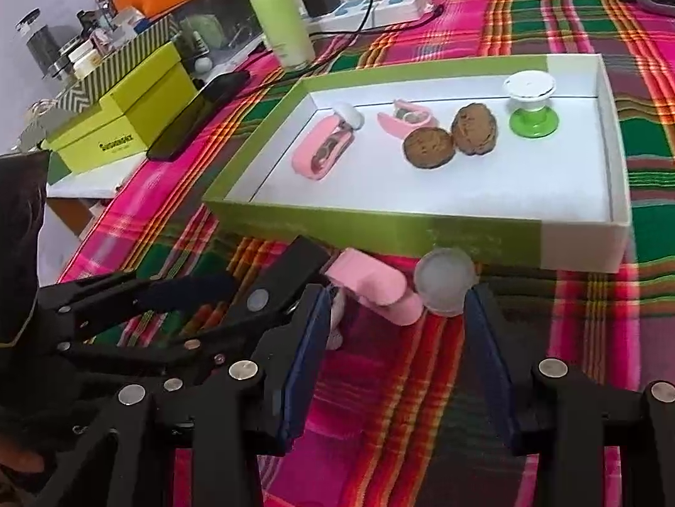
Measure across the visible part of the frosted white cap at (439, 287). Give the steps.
True size: about 3.0 cm
Edge pixels: (428, 309), (459, 248)
Apparent size = sqrt((459 - 428)^2 + (309 - 248)^2) = 68 px
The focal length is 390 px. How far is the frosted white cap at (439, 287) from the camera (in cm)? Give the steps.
Distance = focal length * true size / apparent size = 390 * 3.0 / 68 = 17.2 cm
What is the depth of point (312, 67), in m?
0.425
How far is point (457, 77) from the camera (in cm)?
27.0
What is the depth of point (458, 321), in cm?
16.4
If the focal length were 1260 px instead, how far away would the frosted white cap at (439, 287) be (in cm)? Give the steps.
Distance = focal length * true size / apparent size = 1260 * 3.0 / 68 = 55.6 cm
